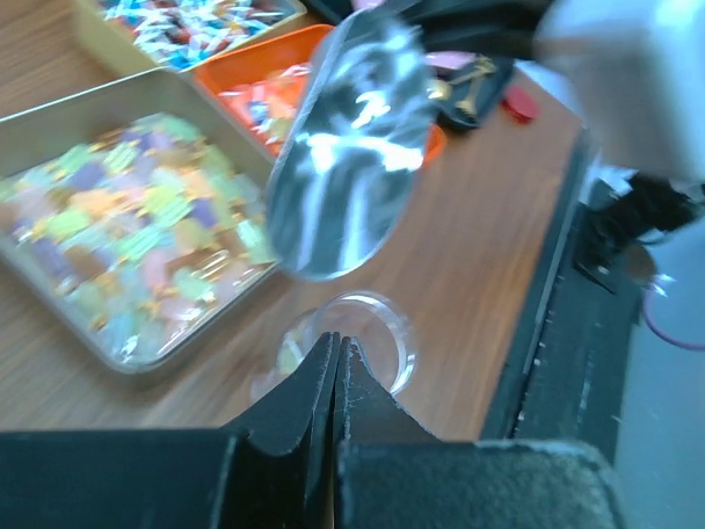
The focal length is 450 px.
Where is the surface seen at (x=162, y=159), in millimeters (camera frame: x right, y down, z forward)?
(-157, -87, 378)

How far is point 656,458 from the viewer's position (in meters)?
0.455

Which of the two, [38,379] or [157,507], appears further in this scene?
[38,379]

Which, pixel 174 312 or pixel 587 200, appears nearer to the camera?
pixel 174 312

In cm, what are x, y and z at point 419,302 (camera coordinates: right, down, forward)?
(6.4, 3.6, 43.0)

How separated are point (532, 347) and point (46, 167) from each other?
0.462 m

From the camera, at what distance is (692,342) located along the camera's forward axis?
577 millimetres

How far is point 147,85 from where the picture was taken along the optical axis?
36.5 centimetres

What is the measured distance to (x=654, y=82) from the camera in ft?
0.249

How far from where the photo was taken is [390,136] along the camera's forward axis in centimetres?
18.9

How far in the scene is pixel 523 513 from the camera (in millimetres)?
29

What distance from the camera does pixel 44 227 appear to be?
1.039ft

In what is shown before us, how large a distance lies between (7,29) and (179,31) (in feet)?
0.444

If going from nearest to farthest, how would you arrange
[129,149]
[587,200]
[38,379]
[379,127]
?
[379,127]
[38,379]
[129,149]
[587,200]

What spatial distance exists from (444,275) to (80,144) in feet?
1.115

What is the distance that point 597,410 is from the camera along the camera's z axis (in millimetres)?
453

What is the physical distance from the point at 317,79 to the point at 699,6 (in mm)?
120

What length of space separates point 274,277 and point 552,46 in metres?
0.315

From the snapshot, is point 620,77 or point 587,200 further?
point 587,200

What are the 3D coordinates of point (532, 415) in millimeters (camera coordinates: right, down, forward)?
(171, 143, 418)

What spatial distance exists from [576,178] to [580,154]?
0.206ft

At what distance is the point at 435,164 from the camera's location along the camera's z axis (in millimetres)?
536

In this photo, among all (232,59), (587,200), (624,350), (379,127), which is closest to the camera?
(379,127)
